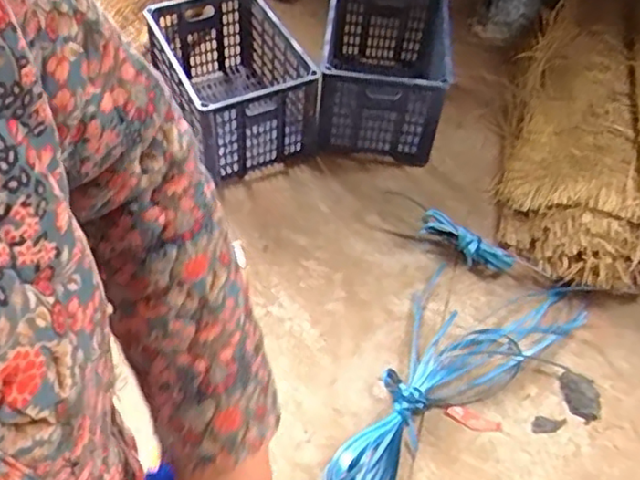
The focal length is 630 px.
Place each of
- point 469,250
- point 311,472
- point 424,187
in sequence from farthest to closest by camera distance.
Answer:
1. point 424,187
2. point 469,250
3. point 311,472

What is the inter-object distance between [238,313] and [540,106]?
172.9 centimetres

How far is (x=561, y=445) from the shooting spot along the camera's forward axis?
142.6cm

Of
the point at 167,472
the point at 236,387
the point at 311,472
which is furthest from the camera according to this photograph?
the point at 311,472

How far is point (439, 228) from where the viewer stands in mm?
1692

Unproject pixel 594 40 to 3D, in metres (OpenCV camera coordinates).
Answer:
(0.882, -0.644, 2.035)

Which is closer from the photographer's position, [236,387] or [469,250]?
[236,387]

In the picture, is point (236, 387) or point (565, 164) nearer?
point (236, 387)

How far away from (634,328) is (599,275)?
16.1 centimetres

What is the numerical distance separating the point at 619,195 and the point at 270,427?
1570 millimetres

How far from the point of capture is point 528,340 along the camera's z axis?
1587mm

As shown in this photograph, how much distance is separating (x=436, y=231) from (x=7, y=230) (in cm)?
156.9

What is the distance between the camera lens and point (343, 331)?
156.1 centimetres

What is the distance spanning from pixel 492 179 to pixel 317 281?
639 mm

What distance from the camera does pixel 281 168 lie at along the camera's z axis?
183.8cm

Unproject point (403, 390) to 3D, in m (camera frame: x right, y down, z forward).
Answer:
(0.184, 0.330, 1.419)

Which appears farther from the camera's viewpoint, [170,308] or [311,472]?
[311,472]

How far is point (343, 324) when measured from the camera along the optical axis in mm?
1572

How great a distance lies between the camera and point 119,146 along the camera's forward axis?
0.334 metres

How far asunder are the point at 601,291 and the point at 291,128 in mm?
925

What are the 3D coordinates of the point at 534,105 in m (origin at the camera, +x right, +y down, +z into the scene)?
(0.664, -0.421, 1.966)

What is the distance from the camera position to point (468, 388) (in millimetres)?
1470

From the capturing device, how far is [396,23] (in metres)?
1.946
